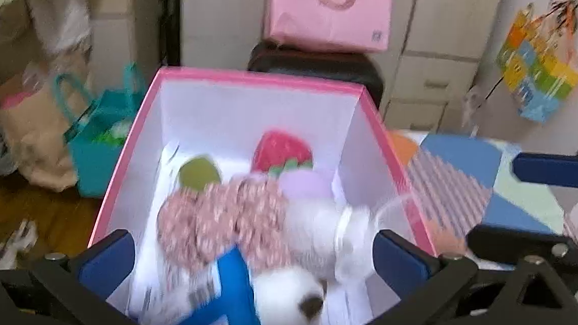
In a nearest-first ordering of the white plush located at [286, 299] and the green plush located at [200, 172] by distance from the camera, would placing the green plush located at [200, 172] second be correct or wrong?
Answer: correct
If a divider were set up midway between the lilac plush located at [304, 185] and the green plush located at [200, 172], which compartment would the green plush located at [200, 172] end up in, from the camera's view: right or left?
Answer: left
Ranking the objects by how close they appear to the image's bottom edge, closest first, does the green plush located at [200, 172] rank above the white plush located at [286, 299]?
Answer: no
